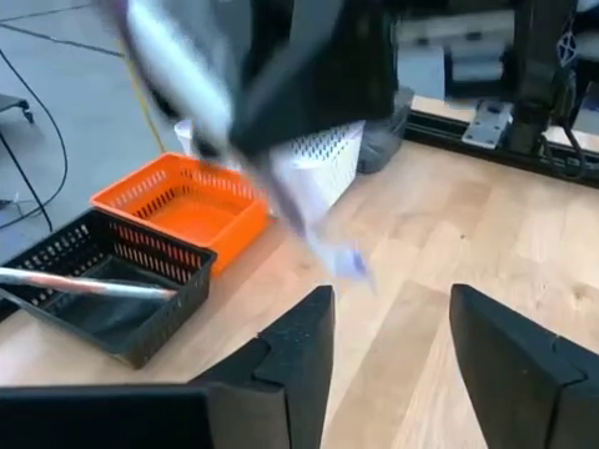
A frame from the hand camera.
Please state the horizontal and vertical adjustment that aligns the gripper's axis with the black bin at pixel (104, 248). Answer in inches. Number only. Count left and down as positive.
[10.4, 4.0]
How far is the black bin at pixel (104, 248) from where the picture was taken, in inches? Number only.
16.0
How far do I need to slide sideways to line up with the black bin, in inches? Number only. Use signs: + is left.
10.4
